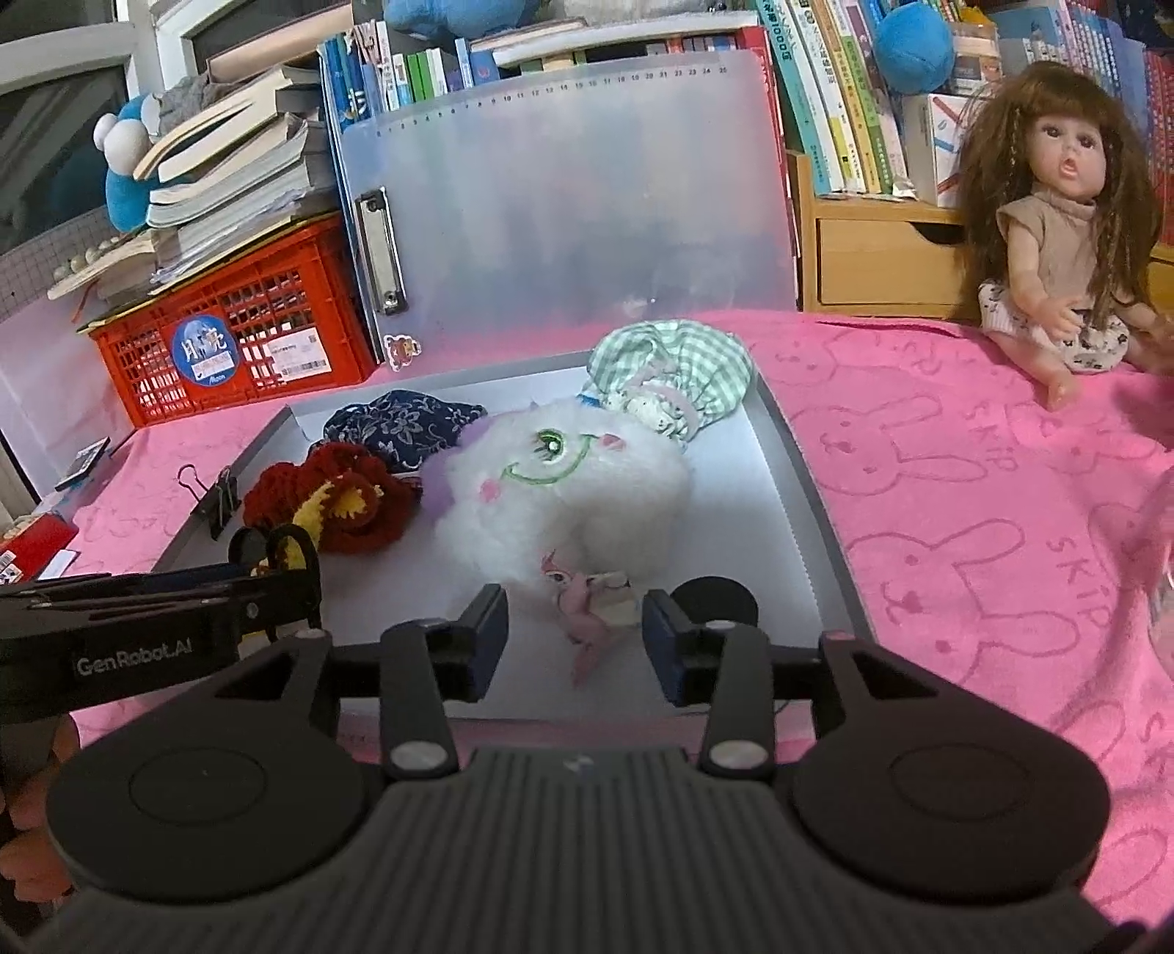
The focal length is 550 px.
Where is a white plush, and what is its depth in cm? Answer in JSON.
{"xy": [566, 483], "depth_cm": 18.8}
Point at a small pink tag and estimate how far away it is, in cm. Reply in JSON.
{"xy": [587, 613], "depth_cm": 17.1}
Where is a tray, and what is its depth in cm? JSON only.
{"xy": [799, 500], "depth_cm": 20.0}
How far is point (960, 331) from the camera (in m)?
0.333
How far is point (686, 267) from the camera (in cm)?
38.1
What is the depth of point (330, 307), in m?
0.411
